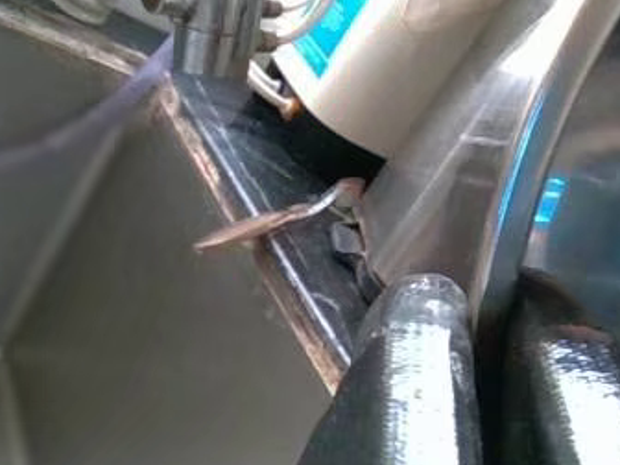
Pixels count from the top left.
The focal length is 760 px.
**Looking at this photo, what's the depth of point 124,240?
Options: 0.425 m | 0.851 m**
0.425 m

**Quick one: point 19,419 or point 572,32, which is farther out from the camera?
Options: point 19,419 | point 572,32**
point 19,419

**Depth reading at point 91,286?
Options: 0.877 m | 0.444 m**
0.444 m

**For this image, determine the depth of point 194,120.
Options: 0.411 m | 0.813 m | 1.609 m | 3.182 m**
0.411 m

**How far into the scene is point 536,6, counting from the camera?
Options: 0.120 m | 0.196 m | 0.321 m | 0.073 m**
0.321 m

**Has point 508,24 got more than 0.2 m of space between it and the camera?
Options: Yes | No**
Yes

